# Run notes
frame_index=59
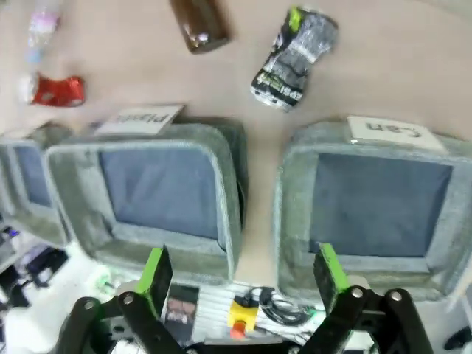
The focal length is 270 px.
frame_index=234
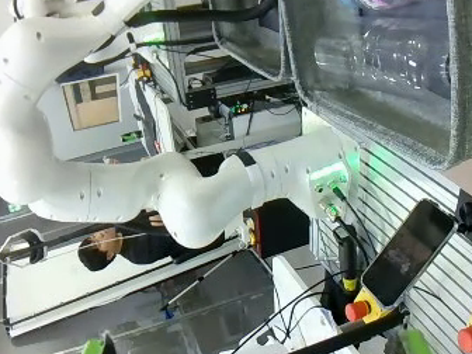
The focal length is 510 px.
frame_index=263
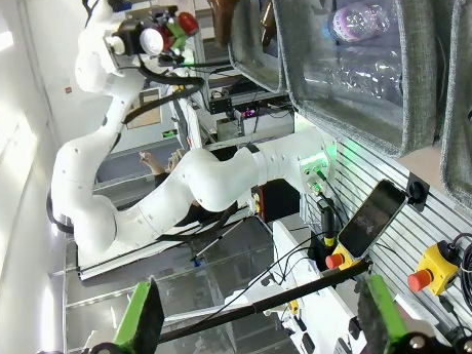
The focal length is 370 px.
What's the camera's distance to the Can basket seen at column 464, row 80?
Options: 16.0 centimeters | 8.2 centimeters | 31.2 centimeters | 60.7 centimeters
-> 31.2 centimeters
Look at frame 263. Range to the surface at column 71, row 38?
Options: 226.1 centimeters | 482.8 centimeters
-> 482.8 centimeters
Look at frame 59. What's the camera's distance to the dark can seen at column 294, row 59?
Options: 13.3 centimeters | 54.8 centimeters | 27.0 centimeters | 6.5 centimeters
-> 27.0 centimeters
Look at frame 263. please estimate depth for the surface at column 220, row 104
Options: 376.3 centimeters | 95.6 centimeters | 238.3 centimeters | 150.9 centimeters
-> 238.3 centimeters
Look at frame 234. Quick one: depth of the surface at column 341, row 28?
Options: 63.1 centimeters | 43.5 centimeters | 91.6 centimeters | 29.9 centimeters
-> 63.1 centimeters
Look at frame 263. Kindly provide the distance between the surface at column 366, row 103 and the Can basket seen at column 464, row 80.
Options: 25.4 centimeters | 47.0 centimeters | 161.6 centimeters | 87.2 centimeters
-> 25.4 centimeters
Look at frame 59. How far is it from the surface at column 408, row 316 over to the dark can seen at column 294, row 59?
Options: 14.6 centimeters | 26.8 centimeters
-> 26.8 centimeters
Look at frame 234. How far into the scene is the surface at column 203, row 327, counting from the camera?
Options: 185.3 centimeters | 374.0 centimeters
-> 374.0 centimeters
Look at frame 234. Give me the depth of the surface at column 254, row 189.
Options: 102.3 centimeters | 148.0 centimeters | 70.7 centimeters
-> 102.3 centimeters
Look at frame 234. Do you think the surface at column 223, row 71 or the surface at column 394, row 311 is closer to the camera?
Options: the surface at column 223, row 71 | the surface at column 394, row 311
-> the surface at column 394, row 311
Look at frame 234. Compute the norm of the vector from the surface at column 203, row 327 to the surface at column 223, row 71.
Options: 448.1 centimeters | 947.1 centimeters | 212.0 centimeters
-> 212.0 centimeters
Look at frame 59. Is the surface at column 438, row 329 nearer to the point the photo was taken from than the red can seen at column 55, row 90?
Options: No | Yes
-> No
